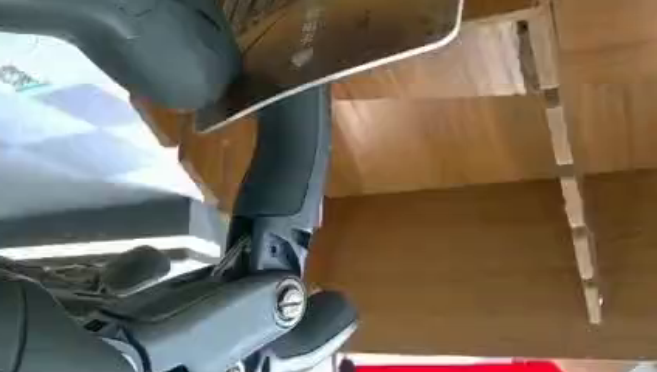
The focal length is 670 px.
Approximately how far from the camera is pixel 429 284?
282mm

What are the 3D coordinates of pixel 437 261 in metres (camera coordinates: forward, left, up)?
(0.284, -0.043, -0.030)

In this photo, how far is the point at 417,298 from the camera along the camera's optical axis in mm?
282

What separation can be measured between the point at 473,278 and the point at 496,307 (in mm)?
14

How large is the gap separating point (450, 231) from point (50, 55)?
7.00 inches

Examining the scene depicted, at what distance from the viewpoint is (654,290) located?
24.7 centimetres

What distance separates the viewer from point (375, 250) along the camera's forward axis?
29.6 cm

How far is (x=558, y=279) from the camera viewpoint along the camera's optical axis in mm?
262

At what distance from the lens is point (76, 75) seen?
0.275 metres

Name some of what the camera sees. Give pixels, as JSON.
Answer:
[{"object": "card", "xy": [355, 0]}]

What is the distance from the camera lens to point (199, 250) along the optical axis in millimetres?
3516

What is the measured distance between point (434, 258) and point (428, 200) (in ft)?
0.083

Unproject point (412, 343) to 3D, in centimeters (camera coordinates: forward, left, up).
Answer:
(27.8, -3.2, -6.2)

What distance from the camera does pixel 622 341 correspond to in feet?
0.808
